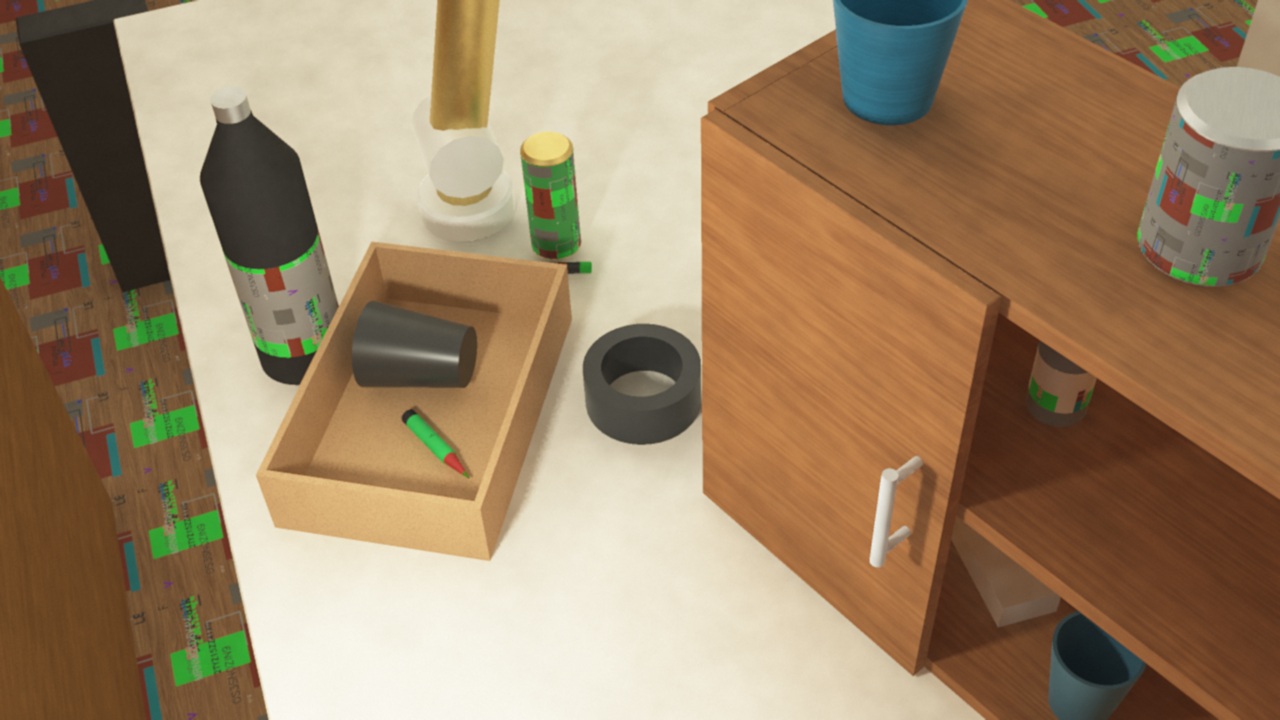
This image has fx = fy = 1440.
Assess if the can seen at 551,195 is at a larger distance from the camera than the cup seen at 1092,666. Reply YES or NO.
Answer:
YES
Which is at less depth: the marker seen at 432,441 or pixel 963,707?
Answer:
pixel 963,707
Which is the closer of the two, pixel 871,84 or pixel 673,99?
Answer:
pixel 871,84
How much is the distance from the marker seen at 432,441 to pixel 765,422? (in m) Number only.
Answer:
0.35
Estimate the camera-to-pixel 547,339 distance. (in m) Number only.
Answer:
1.36
